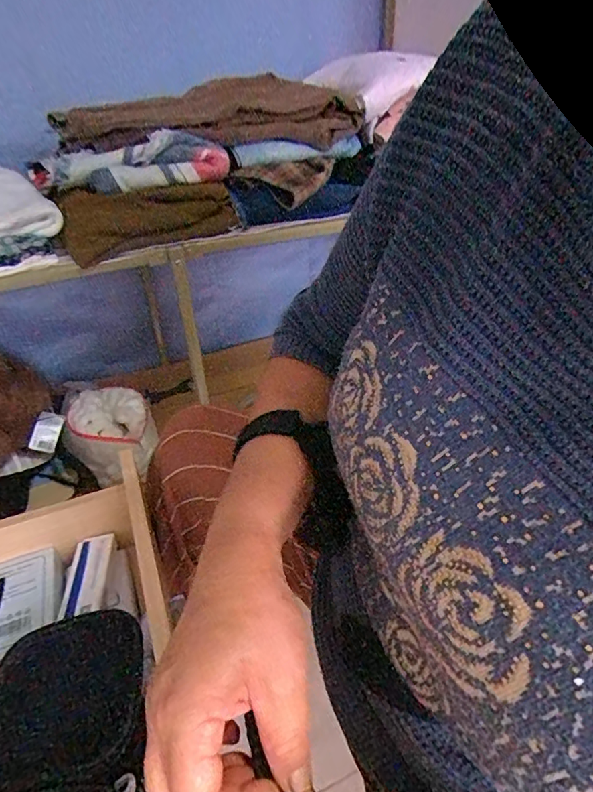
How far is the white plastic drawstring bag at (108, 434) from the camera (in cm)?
97.7
